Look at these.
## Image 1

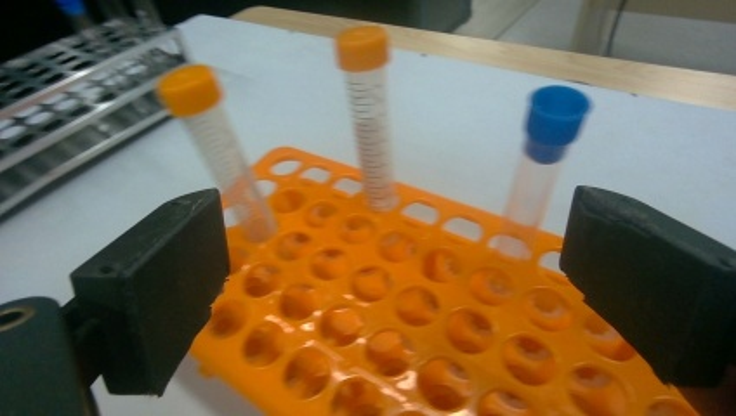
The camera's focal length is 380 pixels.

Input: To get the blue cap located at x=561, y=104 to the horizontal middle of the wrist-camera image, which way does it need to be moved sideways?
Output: Left.
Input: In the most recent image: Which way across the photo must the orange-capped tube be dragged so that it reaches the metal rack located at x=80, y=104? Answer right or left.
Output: Left.
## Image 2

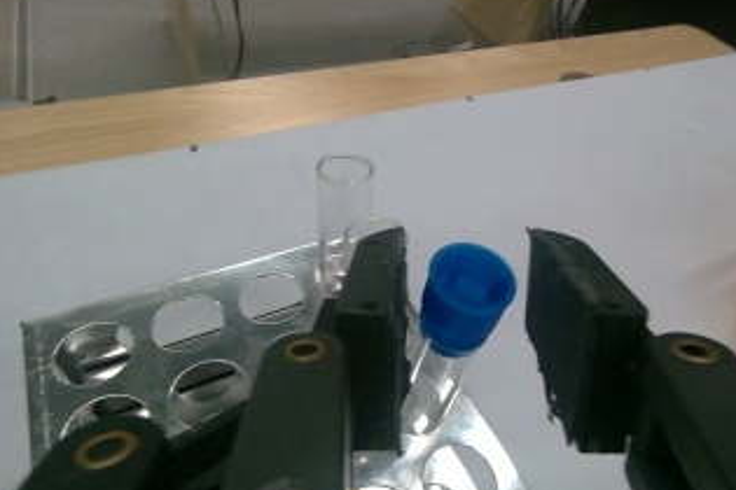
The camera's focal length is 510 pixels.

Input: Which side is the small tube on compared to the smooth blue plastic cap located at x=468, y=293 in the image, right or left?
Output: Left.
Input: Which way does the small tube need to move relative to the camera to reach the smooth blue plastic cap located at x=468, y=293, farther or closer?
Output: Closer.
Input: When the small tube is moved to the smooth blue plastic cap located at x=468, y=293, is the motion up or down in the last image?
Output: Down.
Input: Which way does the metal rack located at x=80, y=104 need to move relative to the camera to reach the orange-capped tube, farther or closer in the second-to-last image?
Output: Closer.
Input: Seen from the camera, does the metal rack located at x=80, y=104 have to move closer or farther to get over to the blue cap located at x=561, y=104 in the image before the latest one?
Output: Closer.
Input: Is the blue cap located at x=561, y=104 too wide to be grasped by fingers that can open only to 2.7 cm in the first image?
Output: No.
